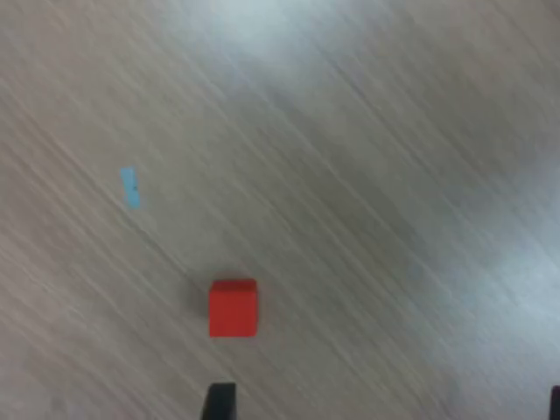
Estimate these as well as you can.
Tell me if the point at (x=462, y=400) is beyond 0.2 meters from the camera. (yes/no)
Yes.
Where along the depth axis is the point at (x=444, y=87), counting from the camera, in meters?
0.298 meters.
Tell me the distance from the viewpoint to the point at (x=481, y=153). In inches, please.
11.9 inches.
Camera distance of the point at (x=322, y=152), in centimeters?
30.2 centimeters.
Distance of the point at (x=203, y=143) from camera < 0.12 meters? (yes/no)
No.
